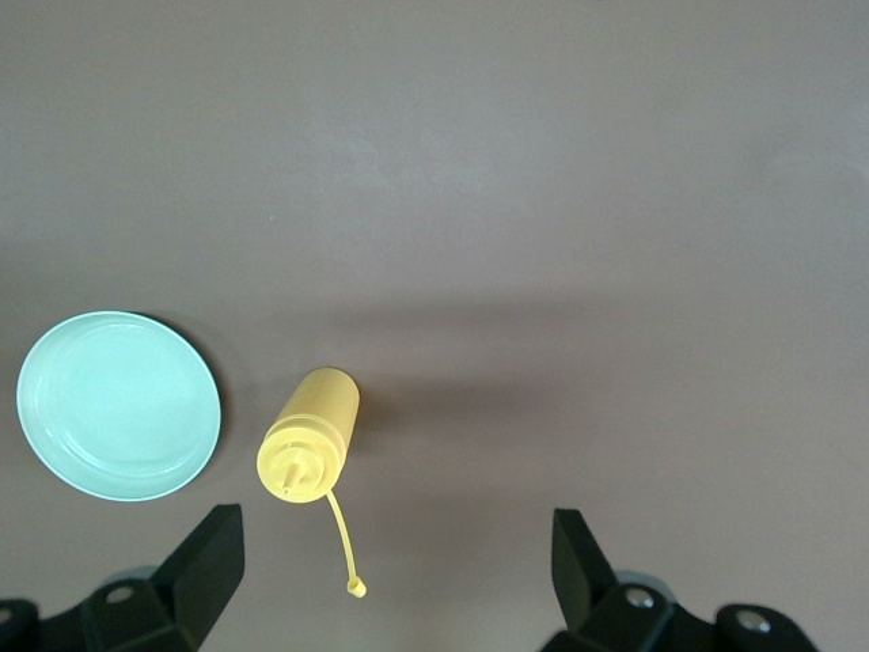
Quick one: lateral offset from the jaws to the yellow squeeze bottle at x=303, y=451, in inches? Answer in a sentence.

To line the gripper up with the yellow squeeze bottle at x=303, y=451, it needs to move 3.3 in left.

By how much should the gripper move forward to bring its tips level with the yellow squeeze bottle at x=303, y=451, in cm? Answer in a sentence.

The gripper's remaining advance to be level with the yellow squeeze bottle at x=303, y=451 is 21.3 cm.

